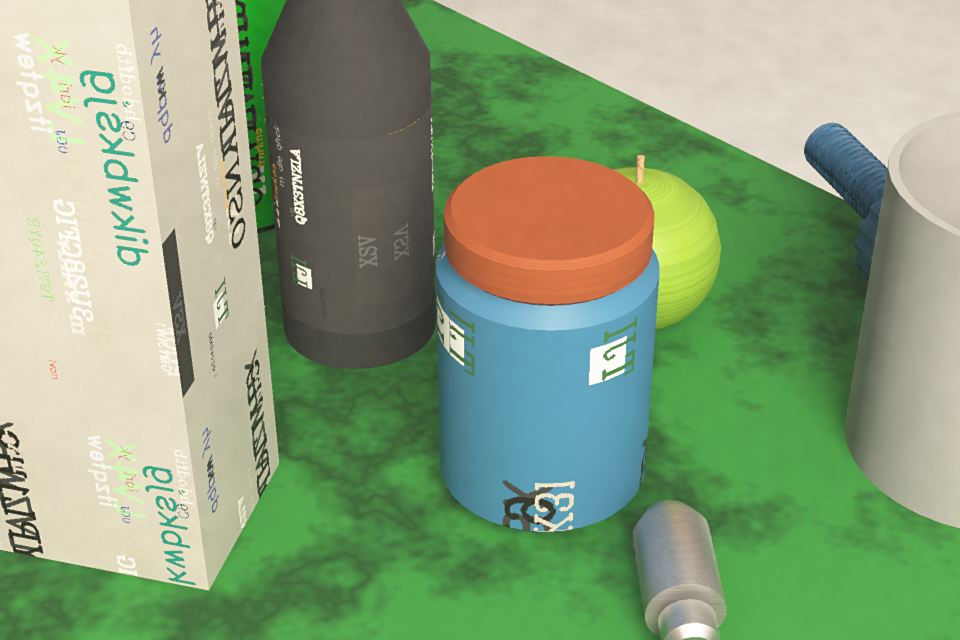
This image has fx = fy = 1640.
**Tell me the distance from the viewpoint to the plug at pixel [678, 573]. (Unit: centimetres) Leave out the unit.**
45.5

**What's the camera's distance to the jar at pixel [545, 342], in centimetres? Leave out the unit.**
45.2

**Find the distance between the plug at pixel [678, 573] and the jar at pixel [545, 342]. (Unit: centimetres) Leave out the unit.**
7.4

